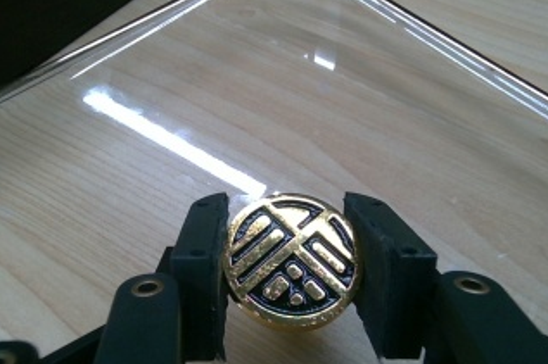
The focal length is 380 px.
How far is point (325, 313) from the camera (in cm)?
7.7
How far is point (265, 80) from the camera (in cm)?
18.0
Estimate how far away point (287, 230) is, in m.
0.09
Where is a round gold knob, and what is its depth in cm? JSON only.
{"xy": [291, 261], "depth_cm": 8.3}
